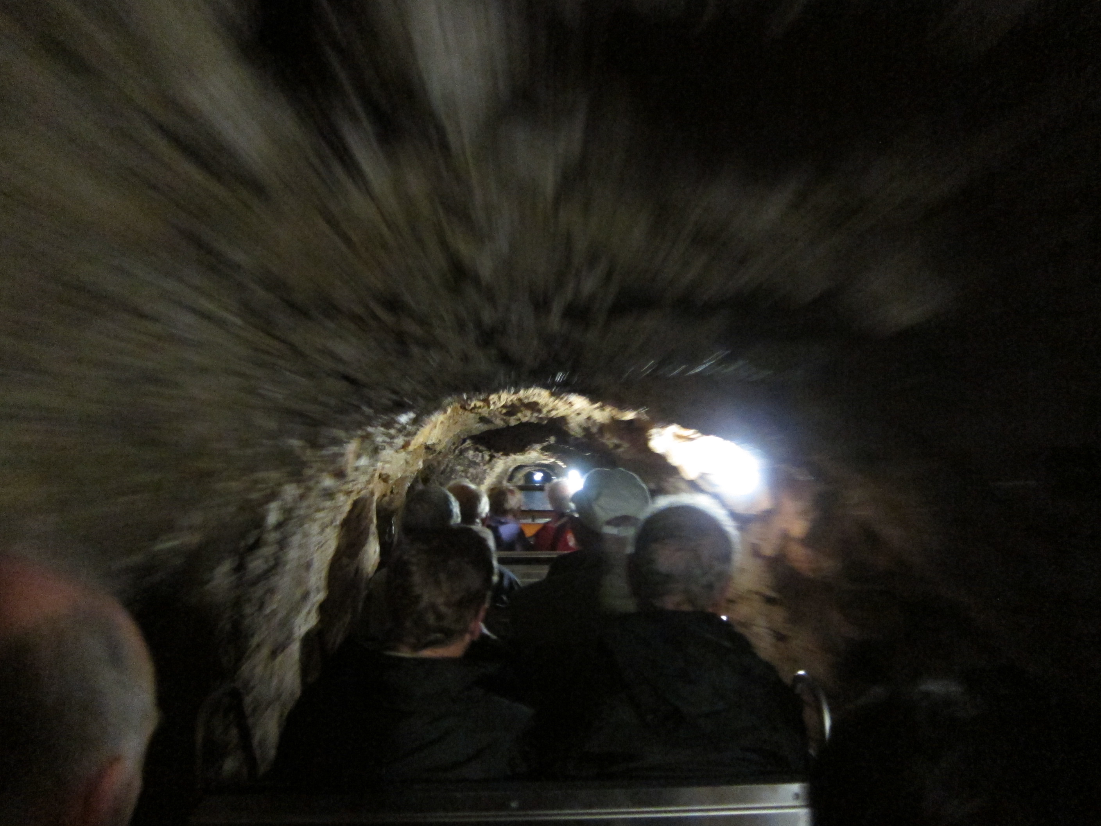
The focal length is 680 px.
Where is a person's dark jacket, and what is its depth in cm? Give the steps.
Position in the image: (400, 725)
Opposite edges: (283, 733), (529, 716)
Apparent size = sqrt((529 - 283)^2 + (733 - 716)^2) = 247 px
Actual size ≈ 46.0 cm
Distance = focal length * actual size / apparent size = 680 * 46.0 / 247 = 126.6 cm
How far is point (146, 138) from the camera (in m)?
1.025
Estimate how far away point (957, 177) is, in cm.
114.4
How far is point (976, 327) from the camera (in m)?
1.344
